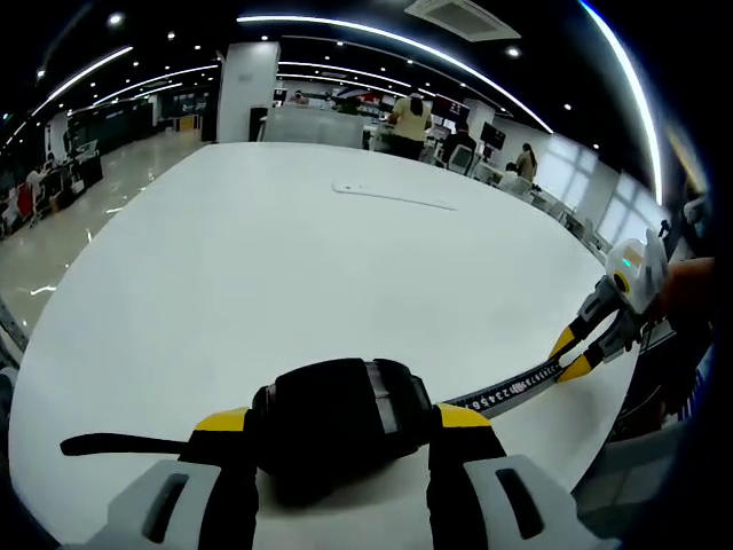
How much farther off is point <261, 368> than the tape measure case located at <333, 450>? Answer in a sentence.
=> Point <261, 368> is farther from the camera than the tape measure case located at <333, 450> by 93 mm.
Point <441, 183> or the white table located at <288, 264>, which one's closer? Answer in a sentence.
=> Measured from the camera, the closer of the white table located at <288, 264> and point <441, 183> is the white table located at <288, 264>.
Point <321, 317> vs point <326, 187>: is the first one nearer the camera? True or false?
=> True.
